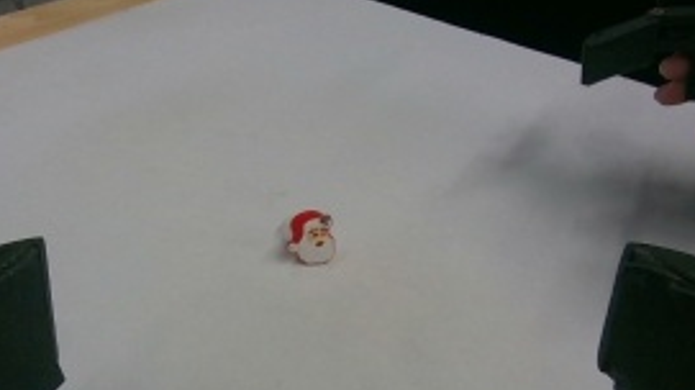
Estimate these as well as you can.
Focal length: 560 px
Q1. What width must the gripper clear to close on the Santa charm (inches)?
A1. 0.8 inches

